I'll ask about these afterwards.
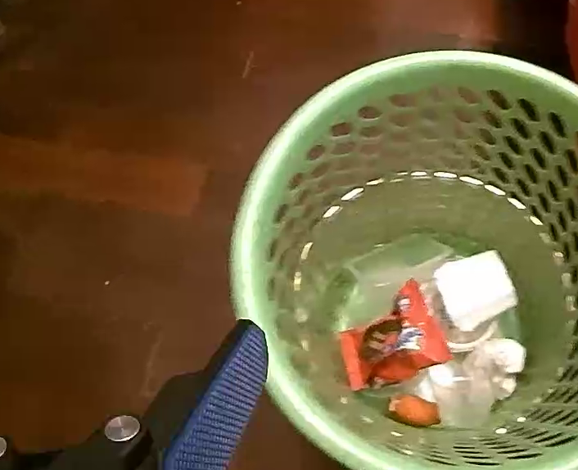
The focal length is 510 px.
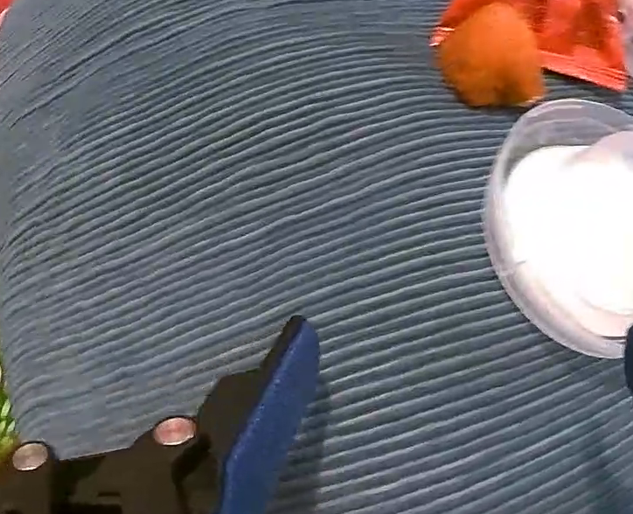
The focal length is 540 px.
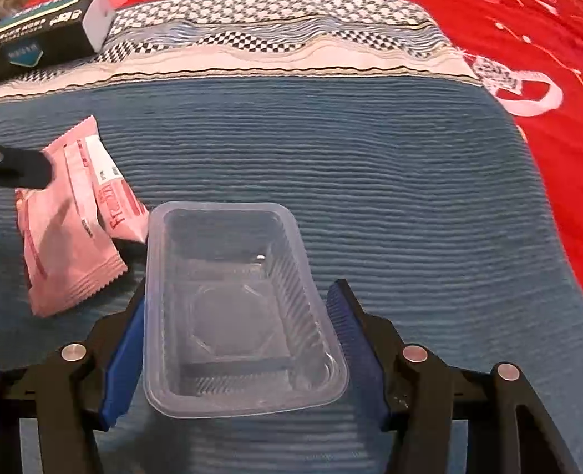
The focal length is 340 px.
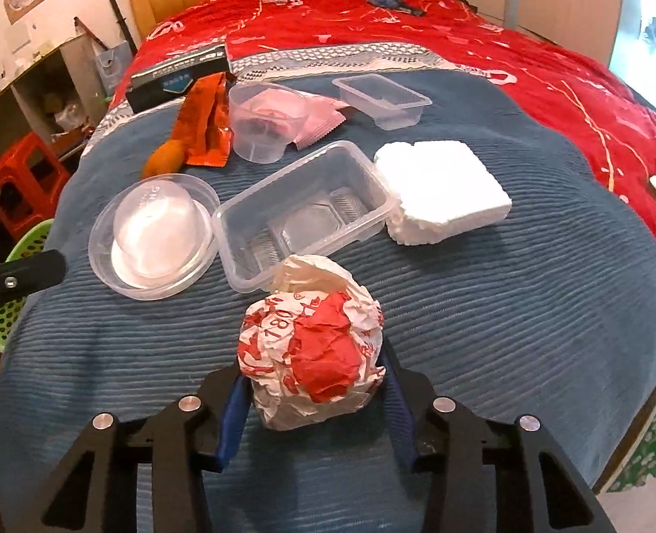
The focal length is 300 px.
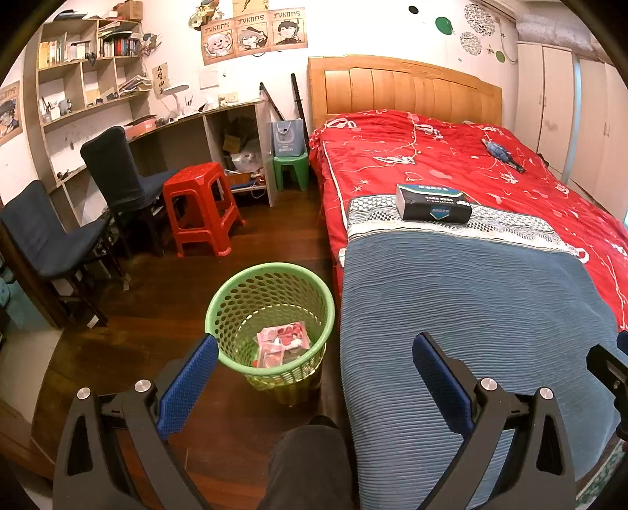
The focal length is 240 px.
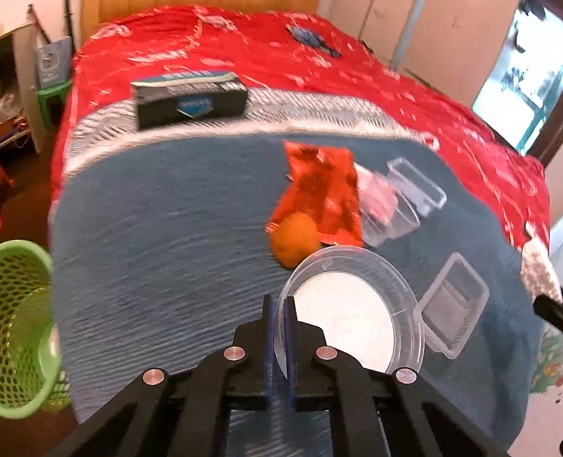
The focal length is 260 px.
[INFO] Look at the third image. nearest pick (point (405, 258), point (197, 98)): Point (405, 258)
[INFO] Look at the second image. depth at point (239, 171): 186 millimeters
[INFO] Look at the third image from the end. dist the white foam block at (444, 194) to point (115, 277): 193 millimeters
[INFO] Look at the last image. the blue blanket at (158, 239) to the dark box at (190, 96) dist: 230 millimeters
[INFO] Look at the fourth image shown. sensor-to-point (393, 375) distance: 92 millimeters
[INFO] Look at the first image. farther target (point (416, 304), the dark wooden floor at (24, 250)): The dark wooden floor at (24, 250)
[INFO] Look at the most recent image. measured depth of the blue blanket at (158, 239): 197 millimeters
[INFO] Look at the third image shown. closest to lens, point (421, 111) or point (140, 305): Point (140, 305)
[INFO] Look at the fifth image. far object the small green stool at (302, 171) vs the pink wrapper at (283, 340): The small green stool
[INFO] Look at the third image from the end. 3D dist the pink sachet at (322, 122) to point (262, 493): 267 millimeters
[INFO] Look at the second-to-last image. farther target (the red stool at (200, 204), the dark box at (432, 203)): The red stool
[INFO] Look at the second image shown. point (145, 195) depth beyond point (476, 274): 31 millimeters
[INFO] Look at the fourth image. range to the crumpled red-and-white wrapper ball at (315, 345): 89 millimeters
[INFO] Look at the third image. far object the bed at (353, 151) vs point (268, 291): The bed at (353, 151)
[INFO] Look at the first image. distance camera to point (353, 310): 483 millimeters
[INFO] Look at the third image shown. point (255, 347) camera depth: 115 millimeters
